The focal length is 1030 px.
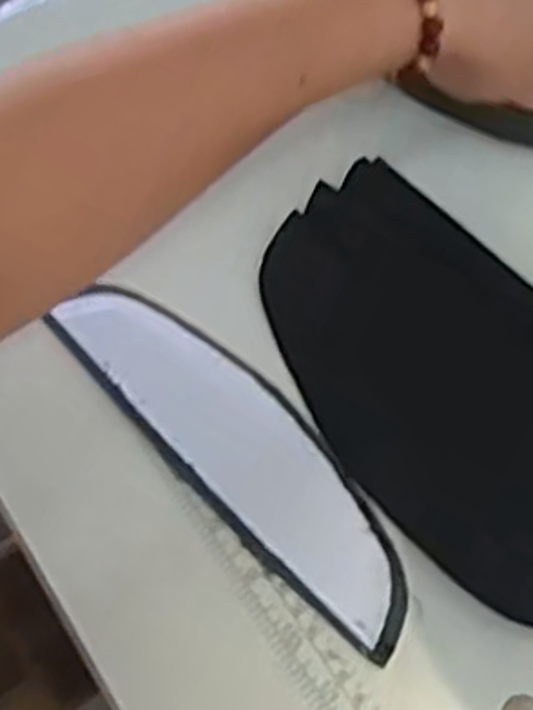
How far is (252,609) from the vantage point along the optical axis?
0.436m

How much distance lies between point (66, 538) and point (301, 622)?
10.1 cm

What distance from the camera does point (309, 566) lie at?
445mm

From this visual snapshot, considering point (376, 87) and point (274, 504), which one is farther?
point (376, 87)

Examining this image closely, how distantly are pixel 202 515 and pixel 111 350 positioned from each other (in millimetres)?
86

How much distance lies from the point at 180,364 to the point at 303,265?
0.076 metres

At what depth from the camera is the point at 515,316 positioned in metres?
0.473

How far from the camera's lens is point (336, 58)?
0.364 m

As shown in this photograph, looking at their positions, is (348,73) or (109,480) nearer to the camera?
(348,73)

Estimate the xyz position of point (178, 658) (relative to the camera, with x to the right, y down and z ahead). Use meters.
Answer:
(-0.035, 0.117, 0.422)

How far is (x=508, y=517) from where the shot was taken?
44.6 centimetres

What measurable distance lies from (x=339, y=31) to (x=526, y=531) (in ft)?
0.721

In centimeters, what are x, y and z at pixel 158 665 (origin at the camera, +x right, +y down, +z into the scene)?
(-4.2, 11.9, 41.9)

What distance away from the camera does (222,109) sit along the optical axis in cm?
35.8

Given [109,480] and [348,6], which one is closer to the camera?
[348,6]

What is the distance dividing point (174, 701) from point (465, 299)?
0.212 metres

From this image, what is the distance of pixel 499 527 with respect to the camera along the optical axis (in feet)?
1.459

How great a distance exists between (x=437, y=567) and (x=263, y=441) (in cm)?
8.9

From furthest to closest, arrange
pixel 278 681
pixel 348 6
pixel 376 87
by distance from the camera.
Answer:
pixel 376 87 > pixel 278 681 > pixel 348 6

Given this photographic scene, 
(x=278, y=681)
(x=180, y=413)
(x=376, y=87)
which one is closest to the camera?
(x=278, y=681)

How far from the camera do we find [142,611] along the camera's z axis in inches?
16.88

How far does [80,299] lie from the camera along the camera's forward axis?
1.593 feet

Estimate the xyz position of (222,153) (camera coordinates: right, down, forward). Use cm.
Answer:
(-1.6, -7.4, 37.5)
